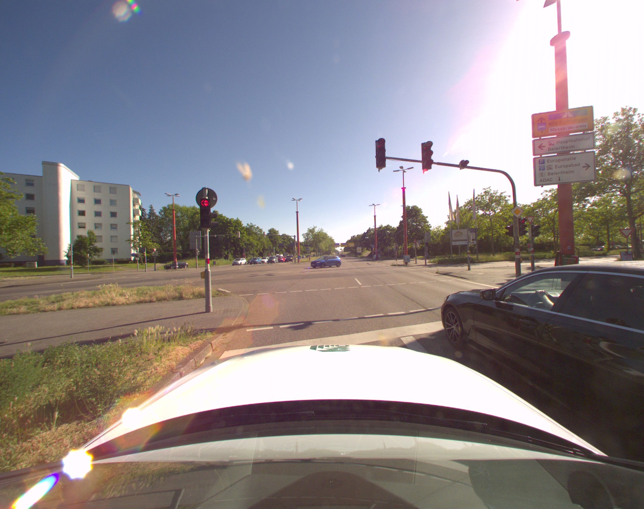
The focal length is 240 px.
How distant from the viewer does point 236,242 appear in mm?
65887

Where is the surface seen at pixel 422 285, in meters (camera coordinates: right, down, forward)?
(4.61, 1.53, 11.52)

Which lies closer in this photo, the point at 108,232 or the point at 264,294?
the point at 264,294

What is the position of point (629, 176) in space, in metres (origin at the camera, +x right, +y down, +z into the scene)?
(30.33, -7.57, 24.13)

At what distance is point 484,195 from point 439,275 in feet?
89.3

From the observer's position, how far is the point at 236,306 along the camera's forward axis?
7724 millimetres

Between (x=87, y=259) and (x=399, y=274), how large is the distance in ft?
180

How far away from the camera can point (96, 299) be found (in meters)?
8.68

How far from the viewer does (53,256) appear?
4756 centimetres

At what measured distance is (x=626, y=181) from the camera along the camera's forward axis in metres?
22.9

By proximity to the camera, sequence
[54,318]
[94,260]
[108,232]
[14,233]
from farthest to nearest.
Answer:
[108,232] > [94,260] > [14,233] > [54,318]

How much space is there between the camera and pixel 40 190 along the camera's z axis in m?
49.7

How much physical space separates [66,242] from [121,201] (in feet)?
42.6

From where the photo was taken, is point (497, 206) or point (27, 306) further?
point (497, 206)

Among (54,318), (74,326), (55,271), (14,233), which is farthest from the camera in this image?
(55,271)

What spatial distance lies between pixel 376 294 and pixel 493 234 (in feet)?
121

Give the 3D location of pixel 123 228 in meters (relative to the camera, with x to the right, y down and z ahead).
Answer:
(-47.39, -5.75, 56.38)

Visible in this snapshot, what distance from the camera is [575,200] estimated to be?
1052 inches

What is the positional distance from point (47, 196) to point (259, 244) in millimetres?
46774

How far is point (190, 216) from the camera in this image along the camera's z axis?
7875 centimetres

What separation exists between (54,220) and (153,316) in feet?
212

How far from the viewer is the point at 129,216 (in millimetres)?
56963

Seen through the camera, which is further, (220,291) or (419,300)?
(220,291)
